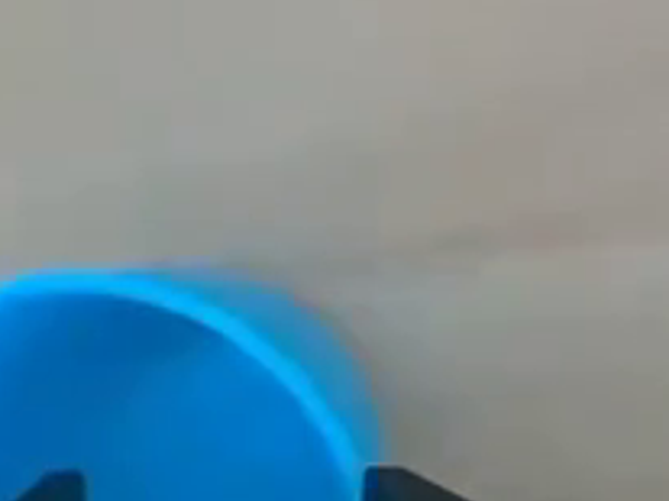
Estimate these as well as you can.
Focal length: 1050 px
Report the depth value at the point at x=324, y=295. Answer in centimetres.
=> Along the camera's viewing axis, the point at x=324, y=295 is 22.9cm out.
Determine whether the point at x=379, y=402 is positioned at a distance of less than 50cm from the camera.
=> Yep
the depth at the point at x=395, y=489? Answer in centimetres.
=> The point at x=395, y=489 sits 10.1cm from the camera.
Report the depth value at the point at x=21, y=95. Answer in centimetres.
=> From the viewpoint of this photo, the point at x=21, y=95 is 23.3cm away.
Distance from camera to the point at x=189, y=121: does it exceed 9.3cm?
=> Yep
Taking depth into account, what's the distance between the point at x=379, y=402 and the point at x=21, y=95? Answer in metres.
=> A straight line from the point at x=379, y=402 to the point at x=21, y=95 would be 0.105m long.
